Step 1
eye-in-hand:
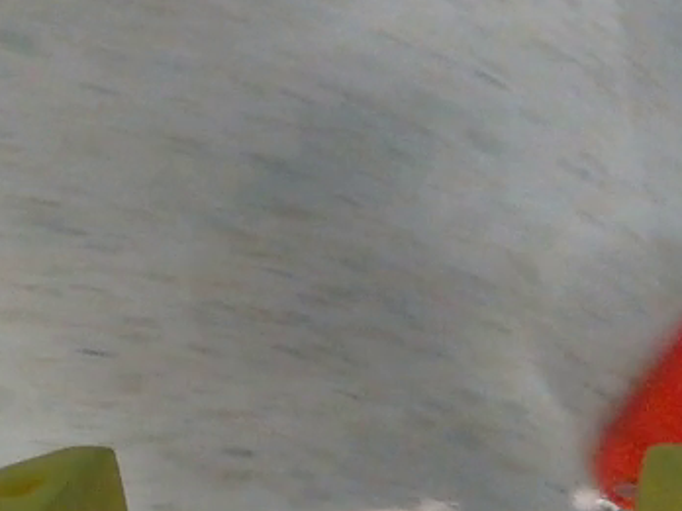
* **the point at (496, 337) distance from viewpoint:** 166 millimetres
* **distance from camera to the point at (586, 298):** 164 millimetres
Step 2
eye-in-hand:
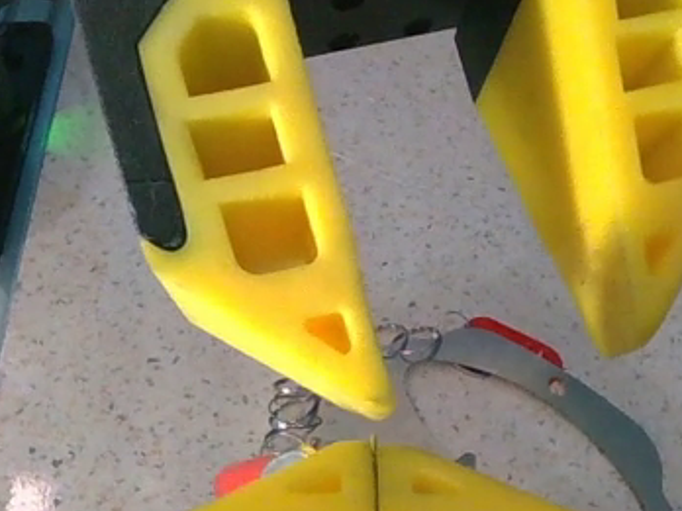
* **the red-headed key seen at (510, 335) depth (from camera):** 364 millimetres
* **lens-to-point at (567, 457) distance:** 330 millimetres
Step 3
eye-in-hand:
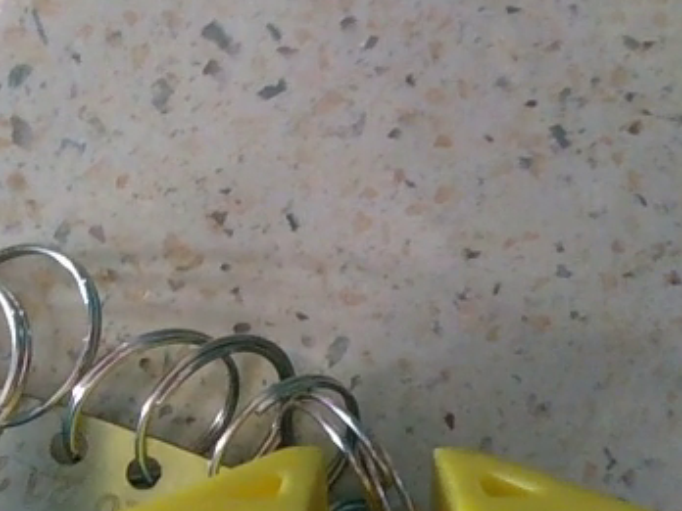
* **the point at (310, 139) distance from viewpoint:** 110 millimetres
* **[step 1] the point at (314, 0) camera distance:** 156 millimetres
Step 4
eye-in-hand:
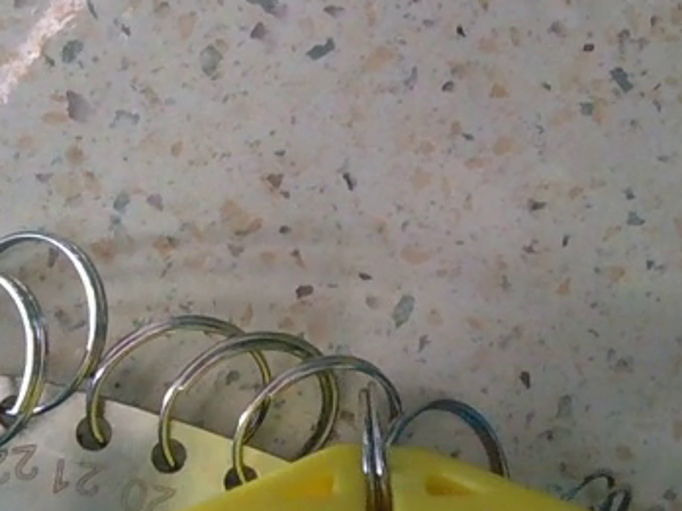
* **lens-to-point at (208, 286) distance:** 105 millimetres
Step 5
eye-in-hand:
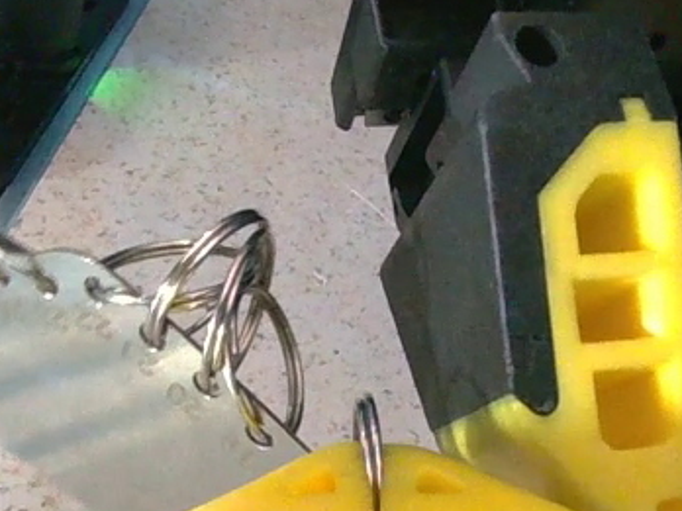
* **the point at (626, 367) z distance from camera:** 91 millimetres
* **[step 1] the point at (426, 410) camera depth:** 169 millimetres
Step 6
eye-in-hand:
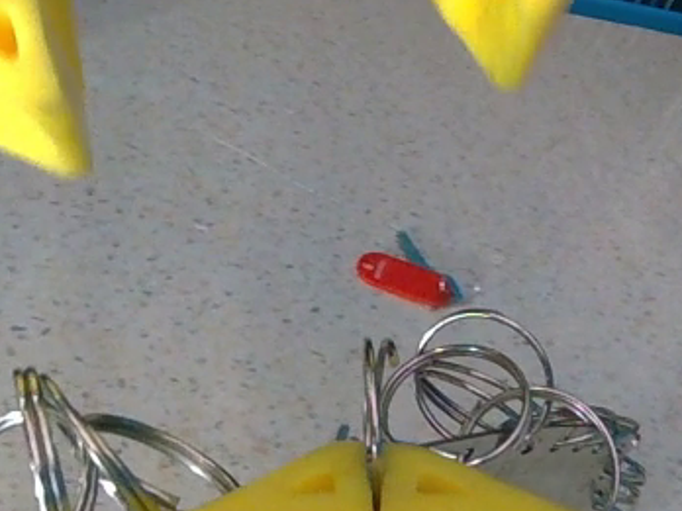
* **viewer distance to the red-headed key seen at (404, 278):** 376 millimetres
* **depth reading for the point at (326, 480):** 84 millimetres
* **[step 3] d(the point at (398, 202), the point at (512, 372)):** 31 millimetres
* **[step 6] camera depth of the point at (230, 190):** 396 millimetres
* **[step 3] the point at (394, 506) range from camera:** 111 millimetres
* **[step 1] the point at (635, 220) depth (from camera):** 161 millimetres
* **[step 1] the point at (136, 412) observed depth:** 171 millimetres
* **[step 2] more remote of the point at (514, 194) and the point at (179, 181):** the point at (514, 194)
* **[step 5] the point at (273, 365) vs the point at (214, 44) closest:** the point at (273, 365)
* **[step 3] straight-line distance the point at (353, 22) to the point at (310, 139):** 19 millimetres
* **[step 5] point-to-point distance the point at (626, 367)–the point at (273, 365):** 254 millimetres
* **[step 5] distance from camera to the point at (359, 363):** 351 millimetres
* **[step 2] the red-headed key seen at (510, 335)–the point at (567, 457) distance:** 61 millimetres
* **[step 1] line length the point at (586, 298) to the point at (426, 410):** 42 millimetres
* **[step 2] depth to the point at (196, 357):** 357 millimetres
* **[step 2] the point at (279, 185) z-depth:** 98 millimetres
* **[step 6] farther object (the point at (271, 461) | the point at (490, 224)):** the point at (490, 224)
